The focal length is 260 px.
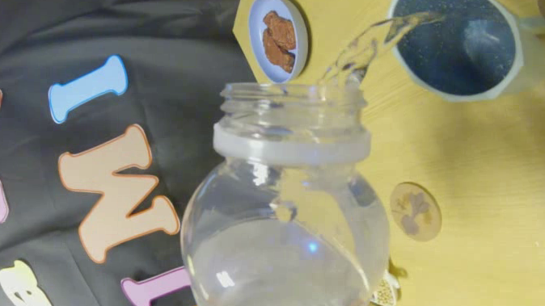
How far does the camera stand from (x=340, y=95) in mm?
66

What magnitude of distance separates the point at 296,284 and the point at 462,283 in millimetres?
300

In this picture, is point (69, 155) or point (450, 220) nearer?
point (450, 220)

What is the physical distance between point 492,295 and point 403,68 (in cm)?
30.1

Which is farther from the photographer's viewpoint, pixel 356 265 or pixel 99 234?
pixel 99 234

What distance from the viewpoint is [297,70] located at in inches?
16.41

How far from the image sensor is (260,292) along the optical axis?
6.1 centimetres

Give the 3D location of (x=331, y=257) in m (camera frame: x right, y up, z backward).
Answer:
(0.015, -0.031, -0.063)

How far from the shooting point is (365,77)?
0.30 meters

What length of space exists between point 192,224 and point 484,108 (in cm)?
23.3

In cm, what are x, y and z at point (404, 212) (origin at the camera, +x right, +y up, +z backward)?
(17.2, -8.3, -30.5)

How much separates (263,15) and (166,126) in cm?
42.0

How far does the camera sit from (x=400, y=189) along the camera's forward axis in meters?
0.30

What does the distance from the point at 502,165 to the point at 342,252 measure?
204mm

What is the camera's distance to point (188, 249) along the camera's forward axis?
7.3cm

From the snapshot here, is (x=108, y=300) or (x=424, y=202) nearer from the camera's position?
(x=424, y=202)

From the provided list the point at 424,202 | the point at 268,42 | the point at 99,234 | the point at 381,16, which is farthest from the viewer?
the point at 99,234

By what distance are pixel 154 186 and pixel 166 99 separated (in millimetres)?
278

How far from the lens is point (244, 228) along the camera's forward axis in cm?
6.6

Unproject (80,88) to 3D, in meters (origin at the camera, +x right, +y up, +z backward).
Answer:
(-0.580, 0.262, -0.634)

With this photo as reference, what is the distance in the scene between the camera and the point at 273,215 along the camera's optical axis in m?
0.07

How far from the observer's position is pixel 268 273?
0.06 meters

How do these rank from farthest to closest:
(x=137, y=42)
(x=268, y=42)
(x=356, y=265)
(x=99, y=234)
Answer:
(x=137, y=42) → (x=99, y=234) → (x=268, y=42) → (x=356, y=265)
